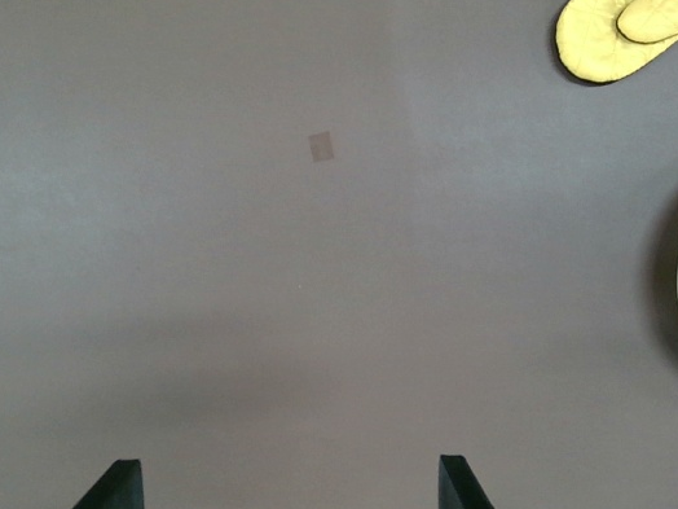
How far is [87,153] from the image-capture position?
56.4 cm

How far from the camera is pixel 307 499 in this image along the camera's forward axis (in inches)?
23.03

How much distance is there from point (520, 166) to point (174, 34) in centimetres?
40.7

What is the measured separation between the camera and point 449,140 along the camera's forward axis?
21.90 inches

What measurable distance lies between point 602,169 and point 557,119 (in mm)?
73

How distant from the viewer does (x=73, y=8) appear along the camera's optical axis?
0.555 metres

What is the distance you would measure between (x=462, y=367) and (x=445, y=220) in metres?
0.168

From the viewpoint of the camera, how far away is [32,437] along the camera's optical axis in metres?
0.587

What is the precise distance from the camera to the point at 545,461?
57.6cm

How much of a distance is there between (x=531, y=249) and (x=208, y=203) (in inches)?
14.30

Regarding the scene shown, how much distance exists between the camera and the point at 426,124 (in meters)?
0.556

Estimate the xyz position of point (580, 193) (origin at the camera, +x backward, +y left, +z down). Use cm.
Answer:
(-55.7, -26.4, -6.6)

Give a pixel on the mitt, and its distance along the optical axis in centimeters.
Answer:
(632, 20), 52.0 centimeters

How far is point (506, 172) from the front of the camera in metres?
0.557

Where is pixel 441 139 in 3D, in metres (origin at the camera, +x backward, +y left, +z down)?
(-0.556, -0.112, -0.125)
